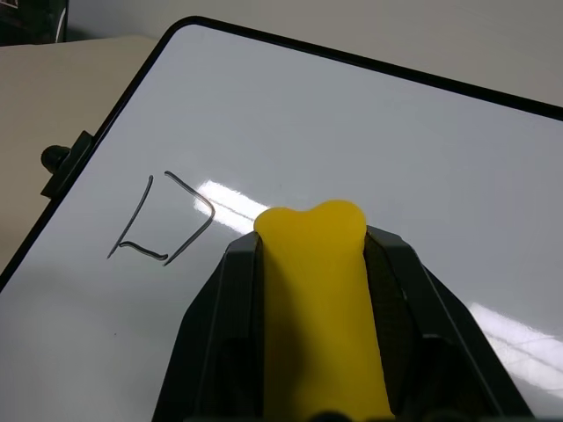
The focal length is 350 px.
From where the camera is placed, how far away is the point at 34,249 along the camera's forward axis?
0.472ft

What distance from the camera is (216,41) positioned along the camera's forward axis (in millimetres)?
159

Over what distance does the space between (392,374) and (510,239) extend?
65 millimetres

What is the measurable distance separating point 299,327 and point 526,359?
6.6cm

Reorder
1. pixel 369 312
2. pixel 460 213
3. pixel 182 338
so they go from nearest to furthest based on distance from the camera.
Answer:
pixel 182 338 → pixel 369 312 → pixel 460 213

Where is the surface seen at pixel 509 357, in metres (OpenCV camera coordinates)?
(0.065, 0.041, 0.097)

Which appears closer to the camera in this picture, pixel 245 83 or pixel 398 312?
pixel 398 312

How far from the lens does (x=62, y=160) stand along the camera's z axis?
0.498 ft

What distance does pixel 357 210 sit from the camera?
96 millimetres

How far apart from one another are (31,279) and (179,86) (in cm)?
10.2

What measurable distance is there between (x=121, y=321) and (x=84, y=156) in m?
0.075

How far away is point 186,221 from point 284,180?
1.61 inches

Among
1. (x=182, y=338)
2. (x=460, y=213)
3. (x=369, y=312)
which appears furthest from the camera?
(x=460, y=213)

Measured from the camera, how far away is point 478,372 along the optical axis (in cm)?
5.6

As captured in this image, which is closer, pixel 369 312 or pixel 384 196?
pixel 369 312

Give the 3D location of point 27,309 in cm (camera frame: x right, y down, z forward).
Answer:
(-9.9, 3.9, 13.5)

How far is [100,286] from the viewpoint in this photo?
0.132 m

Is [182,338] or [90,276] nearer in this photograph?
[182,338]

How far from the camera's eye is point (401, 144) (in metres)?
0.124

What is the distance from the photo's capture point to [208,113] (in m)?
0.147

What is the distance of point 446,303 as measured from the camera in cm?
6.7

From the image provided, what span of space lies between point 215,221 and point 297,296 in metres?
0.054

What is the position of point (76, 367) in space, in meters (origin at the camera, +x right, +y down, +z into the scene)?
(-0.071, 0.056, 0.122)
